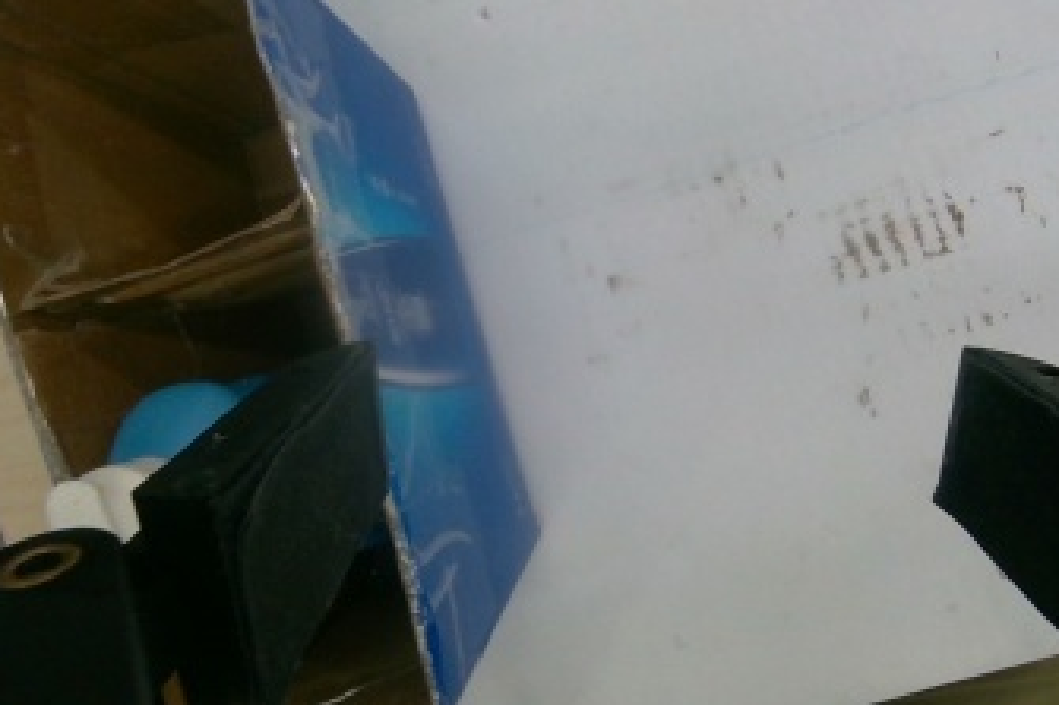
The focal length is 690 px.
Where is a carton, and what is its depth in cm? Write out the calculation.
Pixel: (431, 343)
Endpoints: (34, 405), (460, 263)
Size in pixels = sqrt((460 - 34)^2 + (405 - 263)^2) = 449 px
True size ≈ 17.7 cm
Distance = focal length * true size / size in pixels = 690 * 17.7 / 449 = 27.2 cm
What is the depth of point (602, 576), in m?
0.368
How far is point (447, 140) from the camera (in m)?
0.360
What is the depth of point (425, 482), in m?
0.224
